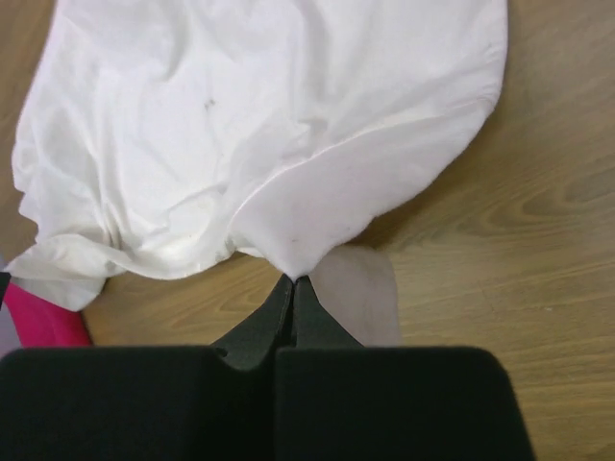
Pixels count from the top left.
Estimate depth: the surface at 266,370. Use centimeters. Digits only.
4.1

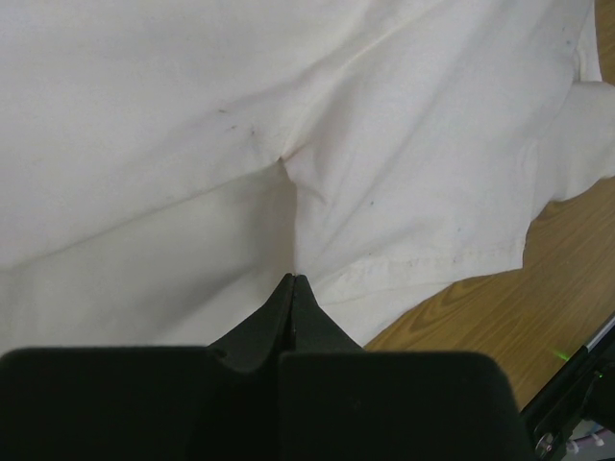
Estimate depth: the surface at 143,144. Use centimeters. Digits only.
13.0

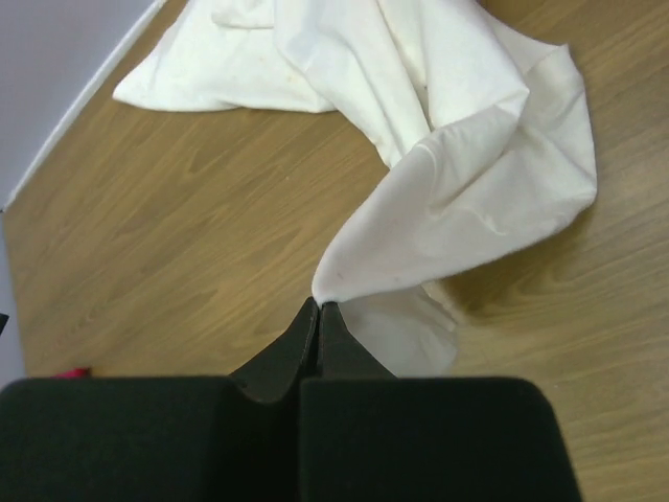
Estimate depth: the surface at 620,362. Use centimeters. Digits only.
25.5

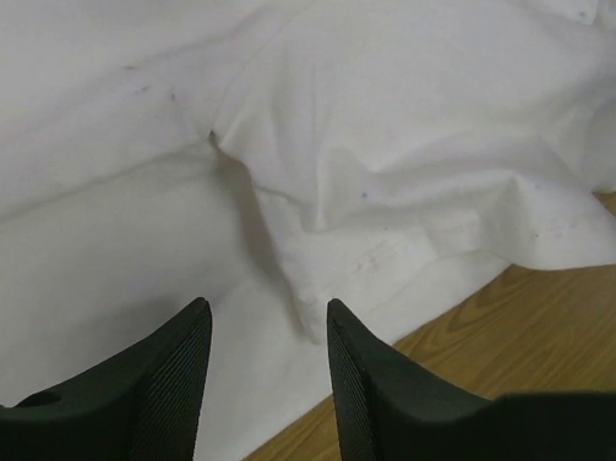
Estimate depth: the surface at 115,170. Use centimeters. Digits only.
13.2

